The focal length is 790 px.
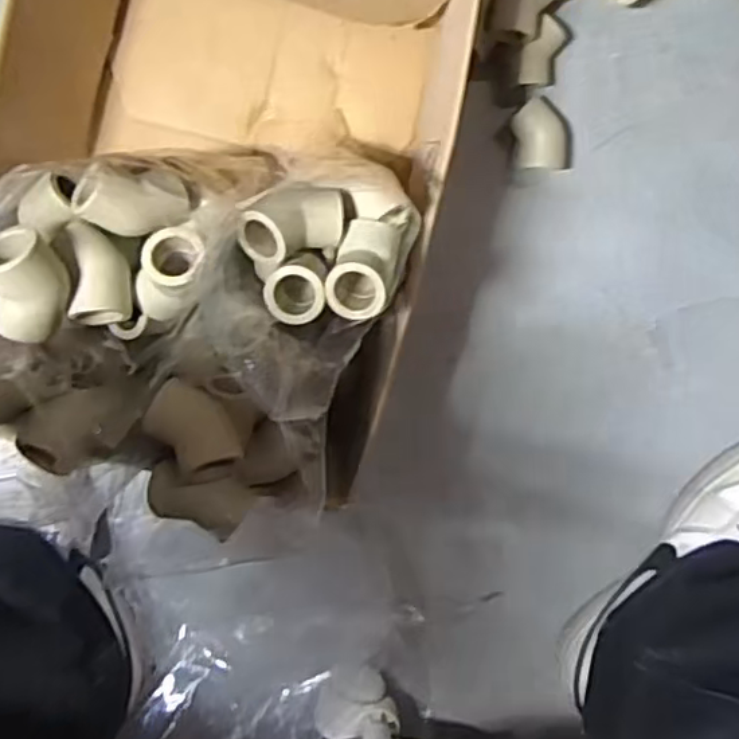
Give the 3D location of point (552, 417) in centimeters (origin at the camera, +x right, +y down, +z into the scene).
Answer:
(12.9, 3.3, 55.5)

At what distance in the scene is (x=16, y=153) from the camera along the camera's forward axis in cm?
42.6

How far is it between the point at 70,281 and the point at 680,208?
1.272 ft

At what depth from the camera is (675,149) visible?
1.675 ft

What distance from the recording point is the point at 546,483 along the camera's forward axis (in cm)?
56.1

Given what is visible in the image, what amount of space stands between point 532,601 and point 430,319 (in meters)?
0.214

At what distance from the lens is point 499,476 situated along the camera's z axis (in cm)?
56.1

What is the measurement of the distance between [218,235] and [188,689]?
1.015 ft

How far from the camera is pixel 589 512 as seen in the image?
562 mm

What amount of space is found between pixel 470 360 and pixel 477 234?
0.088 metres

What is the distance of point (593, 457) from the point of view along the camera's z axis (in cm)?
55.7

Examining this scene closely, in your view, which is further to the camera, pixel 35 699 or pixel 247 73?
pixel 247 73

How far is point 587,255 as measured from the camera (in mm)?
532

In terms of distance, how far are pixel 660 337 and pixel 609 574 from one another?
6.70 inches

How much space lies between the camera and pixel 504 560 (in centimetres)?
57.1

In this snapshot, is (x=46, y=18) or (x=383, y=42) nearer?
(x=46, y=18)

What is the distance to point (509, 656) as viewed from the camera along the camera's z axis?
579mm

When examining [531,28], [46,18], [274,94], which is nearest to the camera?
[46,18]

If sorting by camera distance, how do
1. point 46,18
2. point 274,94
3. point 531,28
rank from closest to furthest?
1. point 46,18
2. point 531,28
3. point 274,94

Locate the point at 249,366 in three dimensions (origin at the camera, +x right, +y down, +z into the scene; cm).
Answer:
(-5.6, -0.2, 37.6)

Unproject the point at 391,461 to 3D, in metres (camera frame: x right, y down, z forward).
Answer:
(0.016, 0.061, 0.547)

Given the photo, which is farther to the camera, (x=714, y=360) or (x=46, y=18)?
(x=714, y=360)

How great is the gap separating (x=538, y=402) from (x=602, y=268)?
0.104m
